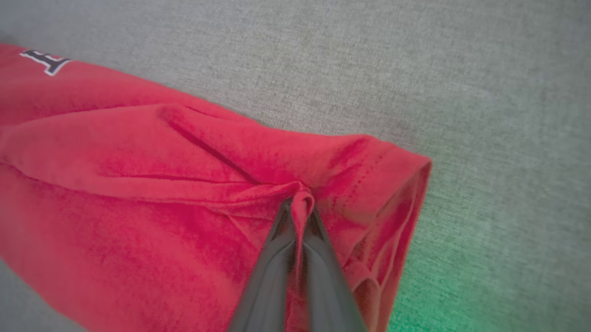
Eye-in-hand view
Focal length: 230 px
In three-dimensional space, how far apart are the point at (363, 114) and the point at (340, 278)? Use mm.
74mm.
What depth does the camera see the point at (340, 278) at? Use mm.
63mm.
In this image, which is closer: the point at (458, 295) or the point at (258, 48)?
The point at (458, 295).
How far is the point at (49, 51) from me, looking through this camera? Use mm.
182mm.
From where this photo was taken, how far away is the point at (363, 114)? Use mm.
108mm.
